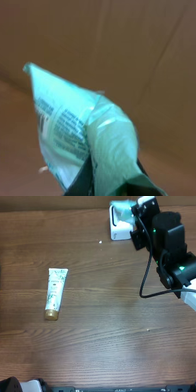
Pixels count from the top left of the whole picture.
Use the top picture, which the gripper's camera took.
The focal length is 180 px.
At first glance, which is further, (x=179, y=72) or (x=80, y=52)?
(x=80, y=52)

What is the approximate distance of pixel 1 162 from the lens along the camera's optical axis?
0.40 meters

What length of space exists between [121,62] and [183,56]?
0.13 meters

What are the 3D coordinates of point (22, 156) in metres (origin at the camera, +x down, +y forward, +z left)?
(0.135, 0.421, 0.173)

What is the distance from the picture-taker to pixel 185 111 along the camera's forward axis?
1.248 ft

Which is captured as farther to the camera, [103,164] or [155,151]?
[155,151]

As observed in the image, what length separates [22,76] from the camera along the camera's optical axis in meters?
0.57

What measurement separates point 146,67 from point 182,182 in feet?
1.03

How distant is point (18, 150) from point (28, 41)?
278 millimetres

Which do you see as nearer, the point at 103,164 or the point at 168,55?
the point at 103,164

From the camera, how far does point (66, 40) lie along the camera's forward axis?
16.74 inches

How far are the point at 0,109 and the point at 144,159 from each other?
41.8 centimetres

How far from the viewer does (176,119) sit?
1.315 ft

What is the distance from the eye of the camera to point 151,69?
362 mm

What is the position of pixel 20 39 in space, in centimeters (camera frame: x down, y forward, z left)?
(-15.8, 49.1, 20.7)

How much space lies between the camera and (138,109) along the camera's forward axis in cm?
43.5

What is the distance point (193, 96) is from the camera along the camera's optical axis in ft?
1.16
